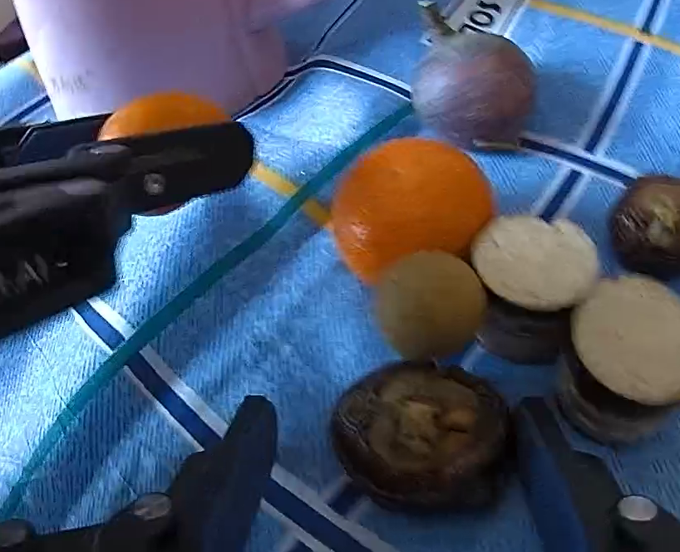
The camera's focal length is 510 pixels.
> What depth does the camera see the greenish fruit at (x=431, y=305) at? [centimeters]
~11 centimeters
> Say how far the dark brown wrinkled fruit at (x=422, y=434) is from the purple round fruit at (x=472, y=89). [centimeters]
~12 centimeters
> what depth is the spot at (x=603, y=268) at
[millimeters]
~147 millimeters
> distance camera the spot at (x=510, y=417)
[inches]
~4 inches
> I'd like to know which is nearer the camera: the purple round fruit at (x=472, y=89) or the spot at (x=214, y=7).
The purple round fruit at (x=472, y=89)
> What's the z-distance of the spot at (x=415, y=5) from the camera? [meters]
~0.24 meters
